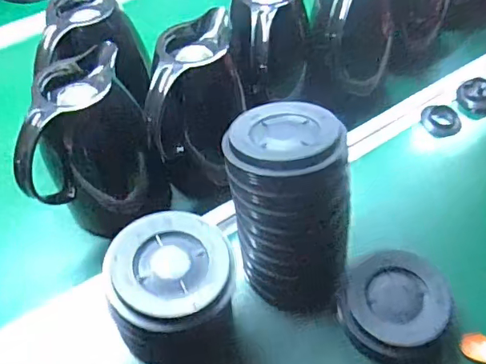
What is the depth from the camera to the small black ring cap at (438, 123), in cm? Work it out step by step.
Edge pixels: (420, 121), (461, 121)
Actual span across the line of sight ≈ 6.1 cm
Apparent span = 461 − 420 = 41 px
Focal length ≈ 490 px
Distance = focal length × actual span ÷ apparent span = 490 × 6.1 ÷ 41 = 72.9 cm
